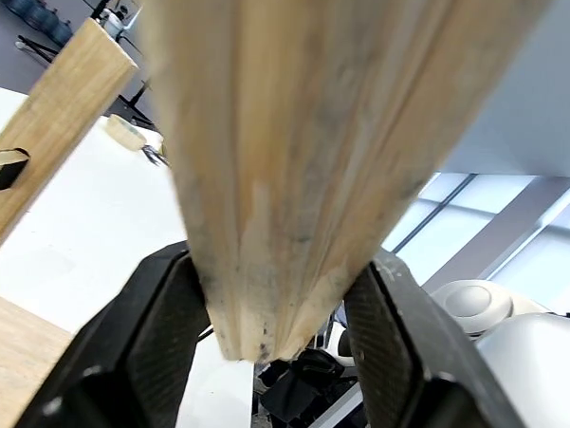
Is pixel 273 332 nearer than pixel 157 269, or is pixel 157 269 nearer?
pixel 157 269

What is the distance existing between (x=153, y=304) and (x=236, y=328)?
4.2 cm

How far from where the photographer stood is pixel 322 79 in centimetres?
3.9

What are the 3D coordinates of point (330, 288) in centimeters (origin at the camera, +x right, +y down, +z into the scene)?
(1.2, 2.0, 7.5)

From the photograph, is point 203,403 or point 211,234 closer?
point 211,234

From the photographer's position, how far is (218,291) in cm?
7.6

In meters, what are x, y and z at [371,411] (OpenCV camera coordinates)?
(0.020, 0.045, 0.063)

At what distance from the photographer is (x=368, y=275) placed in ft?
0.218

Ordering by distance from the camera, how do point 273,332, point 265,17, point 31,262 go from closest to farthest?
point 265,17, point 273,332, point 31,262

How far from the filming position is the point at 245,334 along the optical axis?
97 millimetres

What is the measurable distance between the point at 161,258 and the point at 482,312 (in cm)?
32.5

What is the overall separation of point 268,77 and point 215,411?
411 millimetres

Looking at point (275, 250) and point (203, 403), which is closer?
point (275, 250)

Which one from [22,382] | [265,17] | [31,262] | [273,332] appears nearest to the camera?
[265,17]

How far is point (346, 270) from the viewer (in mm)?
69

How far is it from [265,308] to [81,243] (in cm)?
42.5

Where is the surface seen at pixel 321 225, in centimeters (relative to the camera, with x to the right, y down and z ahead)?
(0.7, 0.2, 5.7)

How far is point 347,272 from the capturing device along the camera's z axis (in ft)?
0.228

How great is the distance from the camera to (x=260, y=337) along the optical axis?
0.098 metres

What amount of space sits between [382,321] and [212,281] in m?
0.042

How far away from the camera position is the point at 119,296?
0.202 ft

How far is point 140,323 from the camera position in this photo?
0.056 metres
